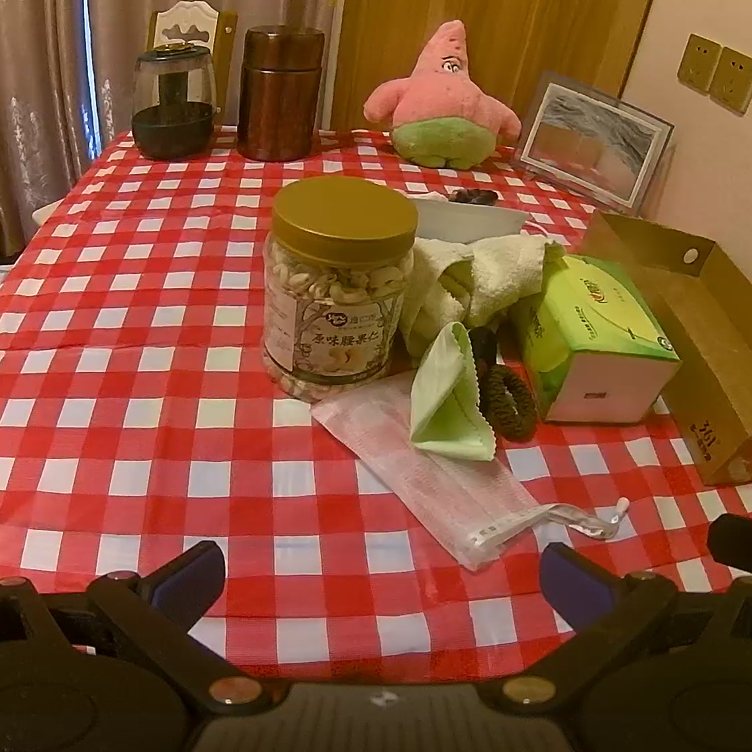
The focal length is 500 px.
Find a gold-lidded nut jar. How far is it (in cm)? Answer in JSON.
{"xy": [342, 238], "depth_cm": 26.8}
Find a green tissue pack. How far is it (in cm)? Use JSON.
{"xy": [599, 358], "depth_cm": 32.1}
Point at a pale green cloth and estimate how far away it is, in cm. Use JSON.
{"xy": [450, 426], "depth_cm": 31.1}
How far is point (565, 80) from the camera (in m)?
0.60
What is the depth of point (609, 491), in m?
0.34
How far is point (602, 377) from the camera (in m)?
0.34
